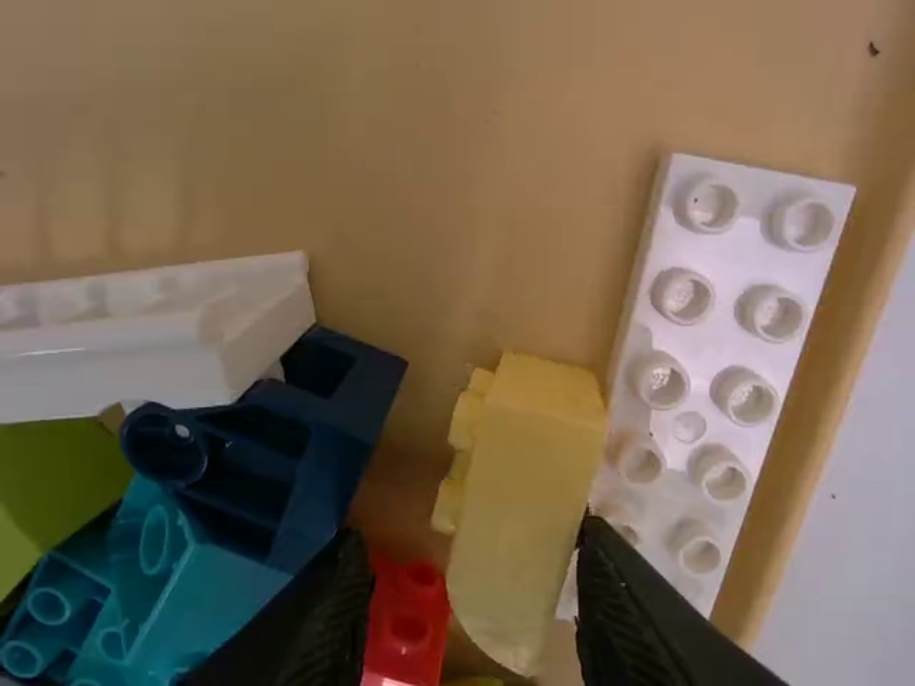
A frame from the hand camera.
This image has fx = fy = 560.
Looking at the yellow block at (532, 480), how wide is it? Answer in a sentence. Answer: The width of the yellow block at (532, 480) is 2.4 centimeters.
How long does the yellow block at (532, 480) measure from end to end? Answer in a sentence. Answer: The real-world length of the yellow block at (532, 480) comes to approximately 5.3 centimeters.
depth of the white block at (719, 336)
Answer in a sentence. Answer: The white block at (719, 336) is at a depth of 10.4 centimeters.
